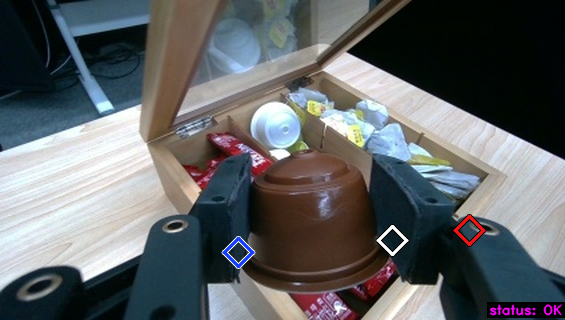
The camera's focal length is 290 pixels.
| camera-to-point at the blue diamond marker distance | 7.4 centimetres |
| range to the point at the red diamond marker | 5.8 centimetres |
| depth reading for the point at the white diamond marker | 7.6 centimetres |
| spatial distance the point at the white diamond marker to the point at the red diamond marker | 2.1 centimetres |
